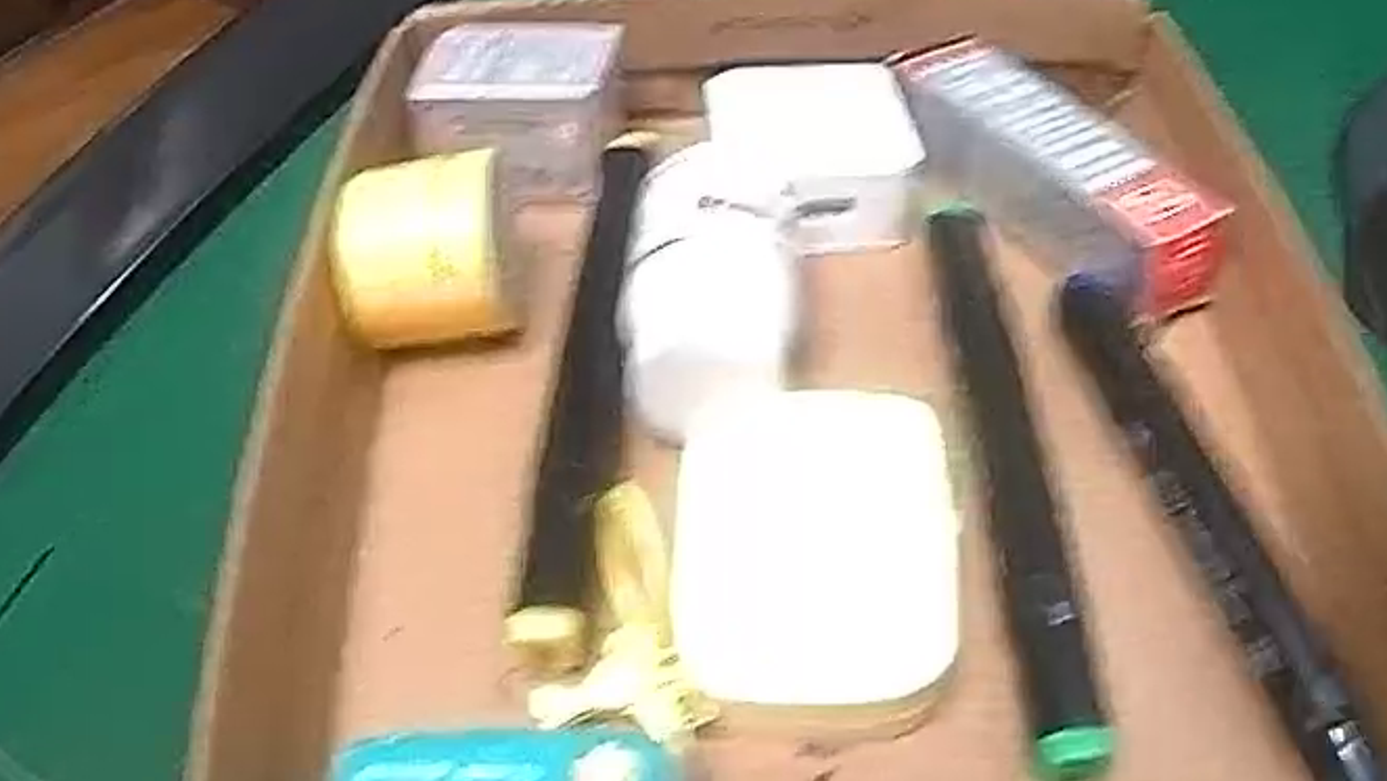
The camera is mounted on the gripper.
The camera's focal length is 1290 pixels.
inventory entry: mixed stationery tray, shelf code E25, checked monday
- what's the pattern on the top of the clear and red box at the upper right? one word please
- striped
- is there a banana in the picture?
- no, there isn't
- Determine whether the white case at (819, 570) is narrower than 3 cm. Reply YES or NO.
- NO.
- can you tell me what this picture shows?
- a blurry view of a shallow cardboard box on a green surface, holding dark pens or markers, white rounded items, a yellow cylinder, small clear boxes and a few other bits.
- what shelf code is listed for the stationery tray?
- the shelf code is E25.
